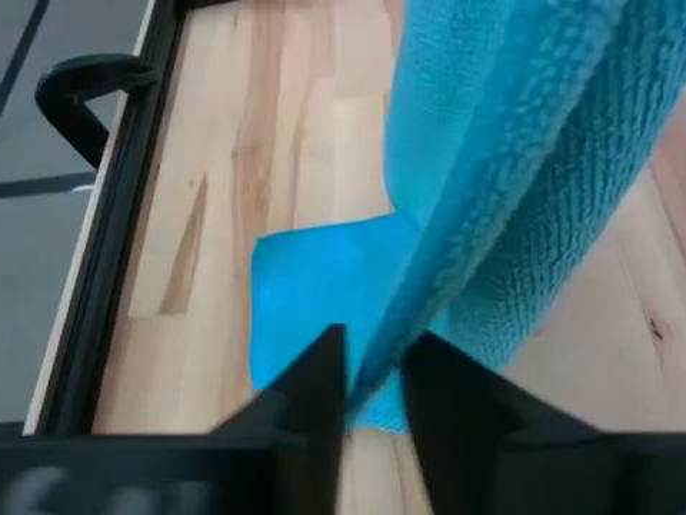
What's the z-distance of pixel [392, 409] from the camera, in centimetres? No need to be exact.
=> It's about 22 cm away.
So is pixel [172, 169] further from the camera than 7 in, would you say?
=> yes
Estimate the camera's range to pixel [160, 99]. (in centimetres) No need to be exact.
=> Its depth is about 37 cm.
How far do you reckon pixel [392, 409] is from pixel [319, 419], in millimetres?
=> Roughly 166 mm in a straight line.
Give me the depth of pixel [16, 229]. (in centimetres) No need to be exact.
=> Estimated at 150 cm.
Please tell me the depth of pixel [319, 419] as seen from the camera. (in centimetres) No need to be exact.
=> The depth is 6 cm.
